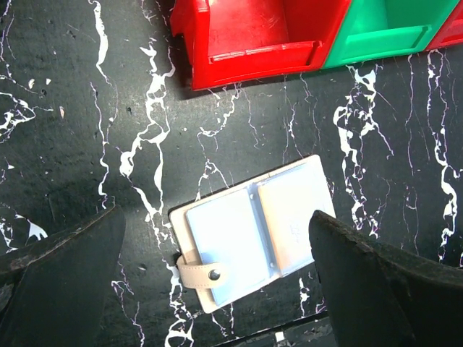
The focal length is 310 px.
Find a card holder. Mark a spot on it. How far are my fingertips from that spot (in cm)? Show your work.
Where the fingertips would meet: pixel (214, 213), depth: about 14.9 cm
Card holder: pixel (241, 229), depth: about 28.7 cm
Forward = object depth - fingertip depth = 28.7 - 14.9 = 13.8 cm
Right of the fingertips: about 2.2 cm
Down from the fingertips: about 3.1 cm
Total distance = sqrt(forward^2 + right^2 + down^2) = sqrt(13.8^2 + 2.2^2 + 3.1^2) = 14.3 cm
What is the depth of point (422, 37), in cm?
29.2
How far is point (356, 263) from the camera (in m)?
0.098
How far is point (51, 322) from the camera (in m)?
0.086
